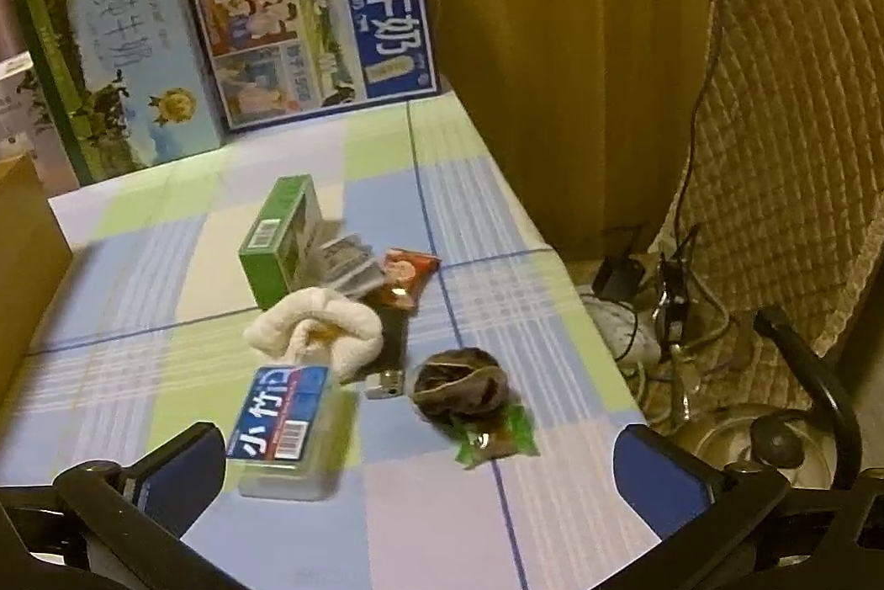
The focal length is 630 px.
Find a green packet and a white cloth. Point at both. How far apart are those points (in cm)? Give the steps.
Green packet: pixel (507, 435), depth ≈ 34.6 cm
White cloth: pixel (316, 326), depth ≈ 40.4 cm
Offset across the image ≈ 13.0 cm
Depth offset = 40.4 − 34.6 = 5.8 cm
Straight-line distance = √(offset across the image² + depth offset²) = √(13.0² + 5.8²) = 14.2 cm
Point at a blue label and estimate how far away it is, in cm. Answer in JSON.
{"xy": [283, 397], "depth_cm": 36.7}
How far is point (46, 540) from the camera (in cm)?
7.5
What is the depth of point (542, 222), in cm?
105.5
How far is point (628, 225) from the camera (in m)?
1.096
